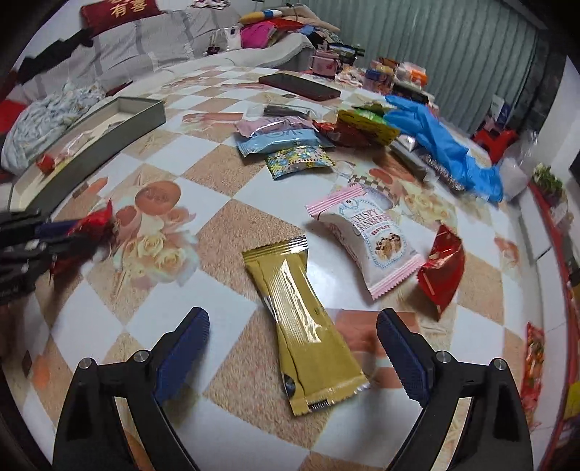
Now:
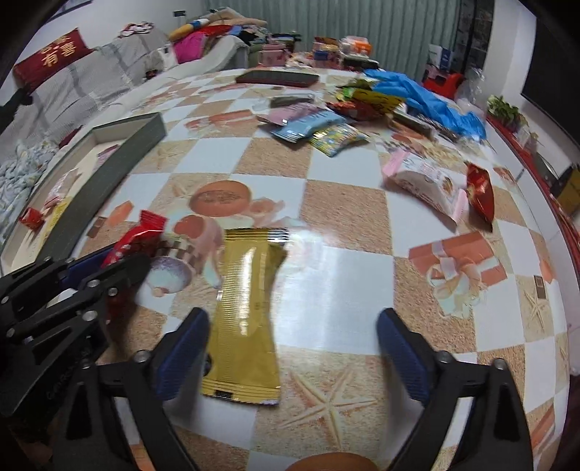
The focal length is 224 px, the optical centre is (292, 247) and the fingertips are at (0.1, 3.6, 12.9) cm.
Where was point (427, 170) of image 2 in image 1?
[367, 219]
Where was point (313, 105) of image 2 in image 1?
[299, 120]
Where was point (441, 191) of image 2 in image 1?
[367, 249]
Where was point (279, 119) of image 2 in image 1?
[249, 129]
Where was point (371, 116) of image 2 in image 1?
[359, 144]
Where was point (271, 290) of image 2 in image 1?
[140, 286]
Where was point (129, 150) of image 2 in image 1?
[124, 131]
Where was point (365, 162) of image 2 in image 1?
[307, 193]
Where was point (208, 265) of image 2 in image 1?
[119, 251]
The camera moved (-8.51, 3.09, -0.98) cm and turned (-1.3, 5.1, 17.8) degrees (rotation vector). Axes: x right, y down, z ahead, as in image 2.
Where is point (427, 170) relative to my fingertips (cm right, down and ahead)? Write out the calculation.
Same point in image 1: (367, 219)
Lens distortion: too large to triangulate
Depth by eye: about 15.7 cm
Right of the camera: about 11.5 cm
Down from the camera: about -6.6 cm
Offset = (right, down, depth) - fingertips = (11.5, -6.6, 15.7) - (0.1, 3.6, 12.9) = (11.4, -10.2, 2.8) cm
Between the fingers? no
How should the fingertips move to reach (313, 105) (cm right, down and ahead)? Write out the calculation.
Same point in image 1: (299, 120)
Lens distortion: too large to triangulate
Depth by eye: about 23.7 cm
Right of the camera: about 2.6 cm
Down from the camera: about -17.8 cm
Offset = (right, down, depth) - fingertips = (2.6, -17.8, 23.7) - (0.1, 3.6, 12.9) = (2.5, -21.4, 10.8) cm
Between the fingers? no
